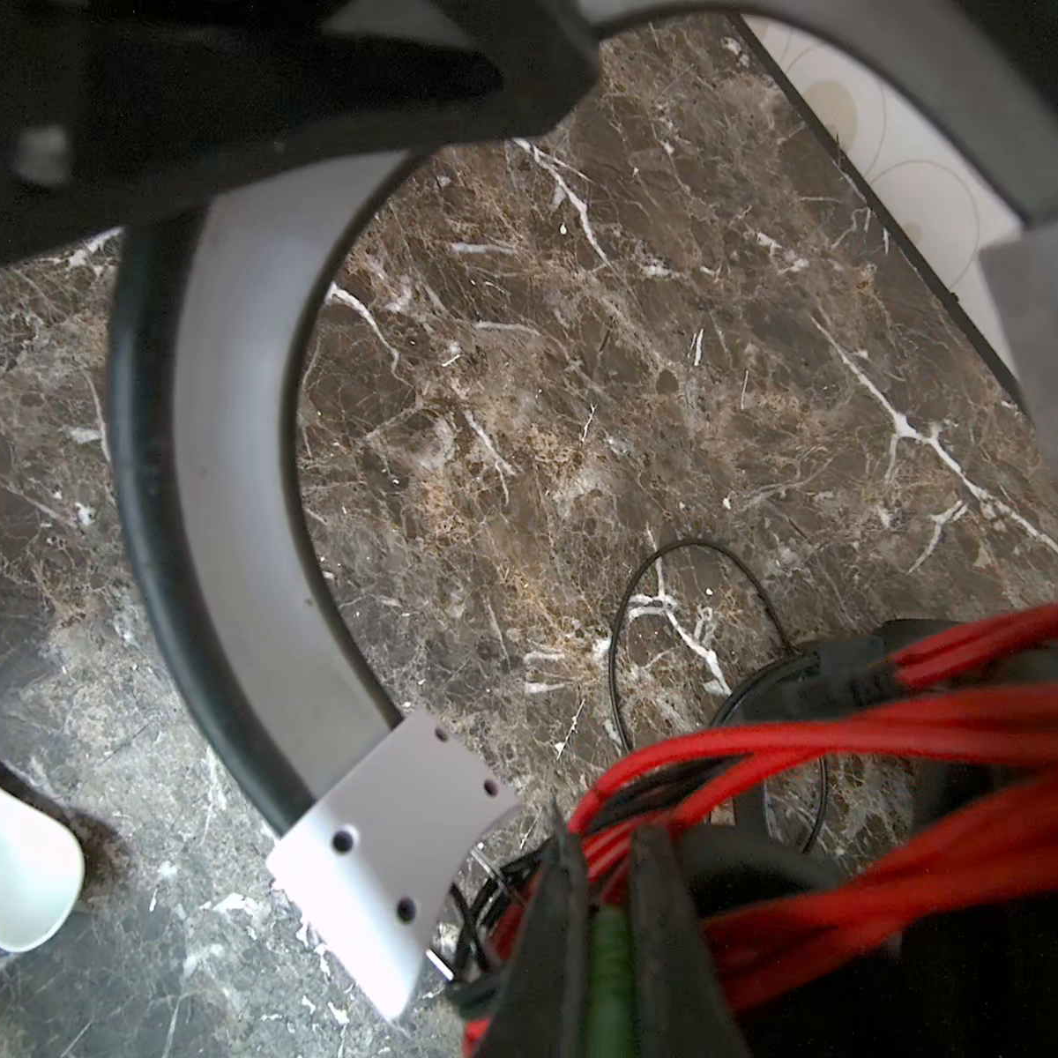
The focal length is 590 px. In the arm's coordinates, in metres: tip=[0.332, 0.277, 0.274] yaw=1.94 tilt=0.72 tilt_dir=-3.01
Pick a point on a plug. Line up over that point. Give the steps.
Plug: pixel (613, 961)
Where the gripper would land: (605, 860)
Gap right in the image ~ -0.005 m
Gap up in the image ~ -0.004 m
Image right, in the arm's axes = (cos(yaw), sin(yaw)) = (cos(1.94), sin(1.94)) = (-0.361, 0.933)
Image up, in the arm's axes = (-sin(yaw), cos(yaw)) = (-0.933, -0.361)
Move = gap right * image right + gap up * image up = -0.005 * (-0.361, 0.933) + (-0.004) * (-0.933, -0.361) = (0.006, -0.003) m
Goal = tip + move = (0.332, 0.277) + (0.006, -0.003) = (0.338, 0.274) m
Distance to move = sqrt(0.006**2 + (-0.003)**2) = 0.007 m
Lined up already (within 0.02 m)? 0.007 < 0.02, so yes
